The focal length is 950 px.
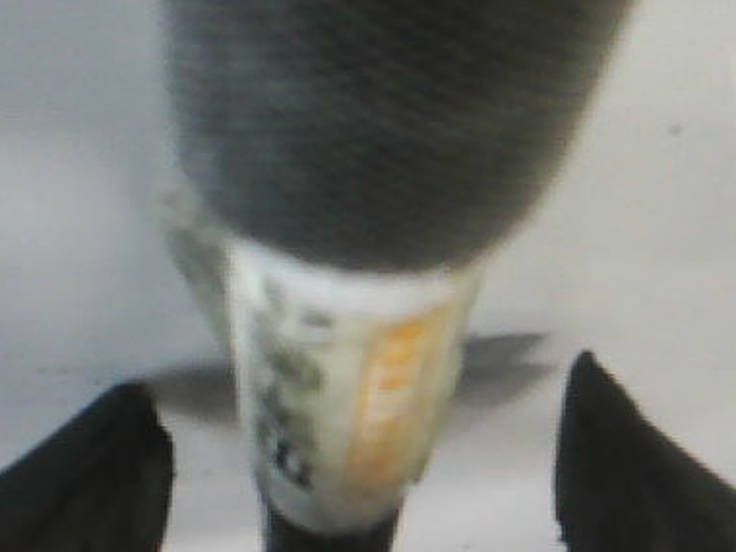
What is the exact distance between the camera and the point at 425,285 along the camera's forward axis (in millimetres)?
88

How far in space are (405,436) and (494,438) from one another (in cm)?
5.4

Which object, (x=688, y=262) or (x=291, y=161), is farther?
(x=688, y=262)

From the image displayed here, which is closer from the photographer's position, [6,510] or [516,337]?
[6,510]

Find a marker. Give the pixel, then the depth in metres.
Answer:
[334, 413], 0.098 metres

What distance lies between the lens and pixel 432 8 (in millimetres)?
66

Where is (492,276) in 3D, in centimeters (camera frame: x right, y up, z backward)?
(1.4, 0.0, -10.9)

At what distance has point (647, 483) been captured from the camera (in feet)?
0.312

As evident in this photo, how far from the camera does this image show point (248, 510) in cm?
17.1

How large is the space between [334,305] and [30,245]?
0.121 feet

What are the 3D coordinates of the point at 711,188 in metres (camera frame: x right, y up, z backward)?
(0.037, 0.009, -0.103)

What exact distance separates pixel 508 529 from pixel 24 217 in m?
0.132

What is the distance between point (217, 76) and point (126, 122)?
18 mm

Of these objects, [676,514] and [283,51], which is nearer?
[283,51]

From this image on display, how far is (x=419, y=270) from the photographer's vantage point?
87 mm

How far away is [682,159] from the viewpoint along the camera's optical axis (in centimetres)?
9.8

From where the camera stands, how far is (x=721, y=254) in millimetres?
114

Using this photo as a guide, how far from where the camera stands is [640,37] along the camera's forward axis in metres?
0.083
